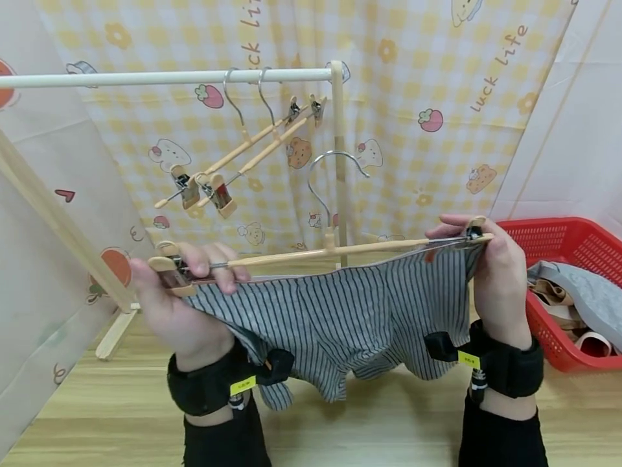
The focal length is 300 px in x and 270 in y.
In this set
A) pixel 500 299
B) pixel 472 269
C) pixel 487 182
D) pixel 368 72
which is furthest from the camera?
pixel 487 182

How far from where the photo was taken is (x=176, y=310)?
248 millimetres

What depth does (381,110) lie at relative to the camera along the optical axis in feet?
1.675

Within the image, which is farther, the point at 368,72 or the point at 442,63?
the point at 368,72

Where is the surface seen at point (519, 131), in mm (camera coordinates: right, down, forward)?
(388, -211, 523)

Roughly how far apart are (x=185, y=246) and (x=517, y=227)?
67.4 cm

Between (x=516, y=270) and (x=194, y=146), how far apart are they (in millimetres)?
559

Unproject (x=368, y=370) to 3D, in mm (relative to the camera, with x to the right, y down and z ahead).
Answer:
(82, 217, 426)

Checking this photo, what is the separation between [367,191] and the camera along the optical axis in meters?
0.630

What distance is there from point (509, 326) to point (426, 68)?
0.414 m

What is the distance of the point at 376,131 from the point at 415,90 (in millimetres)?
108

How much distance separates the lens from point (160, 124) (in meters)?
0.550

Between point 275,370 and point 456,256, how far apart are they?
215 millimetres

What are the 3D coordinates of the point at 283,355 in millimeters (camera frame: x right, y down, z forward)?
(-27, 137, 312)

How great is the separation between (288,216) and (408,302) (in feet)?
1.297

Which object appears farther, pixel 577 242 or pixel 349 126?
pixel 577 242

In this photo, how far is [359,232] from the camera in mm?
677

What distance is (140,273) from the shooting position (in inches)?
8.96

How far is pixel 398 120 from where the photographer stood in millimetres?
495

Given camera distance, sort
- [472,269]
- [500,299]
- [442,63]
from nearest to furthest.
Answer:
1. [500,299]
2. [472,269]
3. [442,63]

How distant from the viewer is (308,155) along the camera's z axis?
597mm

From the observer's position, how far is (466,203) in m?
0.609

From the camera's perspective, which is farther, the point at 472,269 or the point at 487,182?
the point at 487,182
